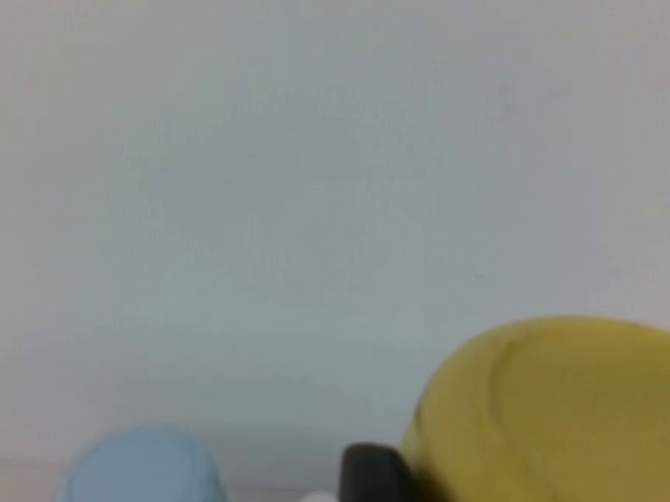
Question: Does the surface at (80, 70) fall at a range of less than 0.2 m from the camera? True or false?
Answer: False

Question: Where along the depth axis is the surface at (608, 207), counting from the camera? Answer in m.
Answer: 0.395 m

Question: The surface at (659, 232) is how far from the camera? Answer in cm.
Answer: 39.9 cm

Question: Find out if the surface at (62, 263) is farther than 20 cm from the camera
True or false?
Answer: True

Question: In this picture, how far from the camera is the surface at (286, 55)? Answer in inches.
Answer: 14.8 in

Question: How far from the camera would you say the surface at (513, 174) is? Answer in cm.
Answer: 39.1 cm

